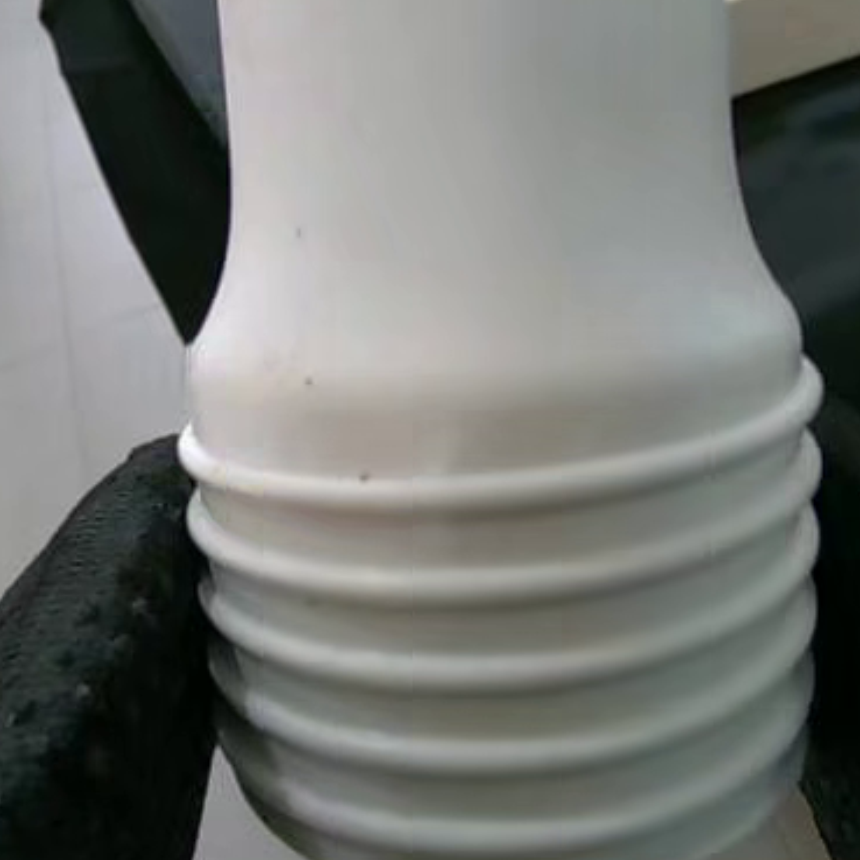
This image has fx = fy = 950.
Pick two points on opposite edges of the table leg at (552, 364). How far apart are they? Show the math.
Physical size ≈ 4.7 cm
Opposite edges: (189, 364), (812, 364)
Apparent size = 812 − 189 = 623 px
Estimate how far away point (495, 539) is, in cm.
6.1
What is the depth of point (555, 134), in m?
0.061
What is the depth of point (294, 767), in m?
0.070
